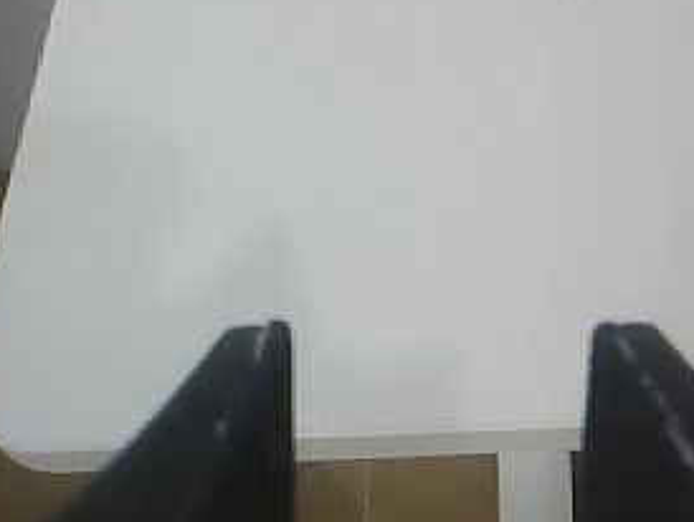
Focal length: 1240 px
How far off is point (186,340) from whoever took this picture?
Approximately 38.7 centimeters.
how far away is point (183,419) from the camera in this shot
The depth is 10.0 centimeters.
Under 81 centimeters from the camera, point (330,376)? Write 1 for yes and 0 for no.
1
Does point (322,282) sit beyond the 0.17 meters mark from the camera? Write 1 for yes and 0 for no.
1
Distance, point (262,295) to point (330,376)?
Straight line: 3.5 centimeters.
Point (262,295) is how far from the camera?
About 38.8 centimeters from the camera.
